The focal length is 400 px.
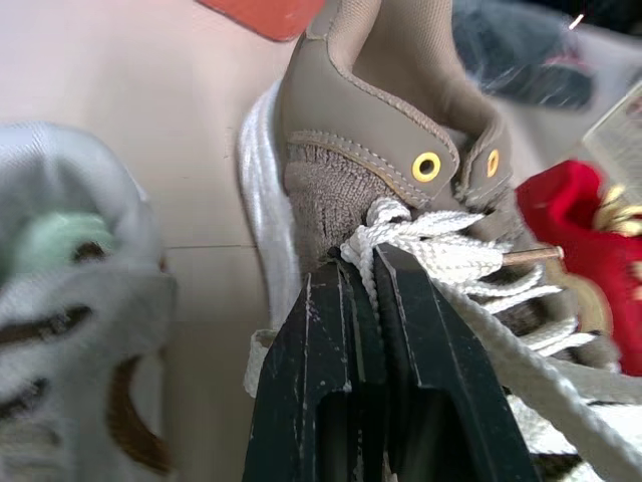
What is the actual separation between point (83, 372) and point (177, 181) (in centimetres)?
10.7

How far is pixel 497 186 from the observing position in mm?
121

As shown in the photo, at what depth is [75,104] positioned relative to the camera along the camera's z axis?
177mm

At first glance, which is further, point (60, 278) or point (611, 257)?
point (611, 257)

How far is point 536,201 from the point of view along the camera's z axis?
8.37 inches

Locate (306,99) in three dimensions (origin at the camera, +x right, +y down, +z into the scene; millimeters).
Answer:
(-6, -41, 118)

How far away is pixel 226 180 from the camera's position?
0.178 metres

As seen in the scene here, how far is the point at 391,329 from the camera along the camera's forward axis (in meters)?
0.067

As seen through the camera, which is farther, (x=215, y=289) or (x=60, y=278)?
(x=215, y=289)

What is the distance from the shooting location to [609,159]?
296 mm

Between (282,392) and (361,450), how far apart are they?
1.7 centimetres

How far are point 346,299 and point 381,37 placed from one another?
0.094 metres

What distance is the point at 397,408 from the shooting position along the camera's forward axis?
0.060m

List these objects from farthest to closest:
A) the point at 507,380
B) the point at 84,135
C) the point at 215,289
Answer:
the point at 215,289 > the point at 84,135 > the point at 507,380

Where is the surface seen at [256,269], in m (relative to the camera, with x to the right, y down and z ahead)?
(-0.028, 0.013, 0.157)

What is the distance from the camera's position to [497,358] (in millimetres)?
75

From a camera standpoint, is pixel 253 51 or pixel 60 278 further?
pixel 253 51

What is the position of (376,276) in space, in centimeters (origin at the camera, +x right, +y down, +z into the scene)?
(1.0, 0.8, 8.3)

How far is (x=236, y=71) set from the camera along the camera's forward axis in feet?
0.758

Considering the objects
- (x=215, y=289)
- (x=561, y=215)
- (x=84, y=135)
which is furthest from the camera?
(x=561, y=215)

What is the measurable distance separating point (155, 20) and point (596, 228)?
27.4 centimetres

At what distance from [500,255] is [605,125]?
0.881 feet

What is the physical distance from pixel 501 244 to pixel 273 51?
20.6 centimetres
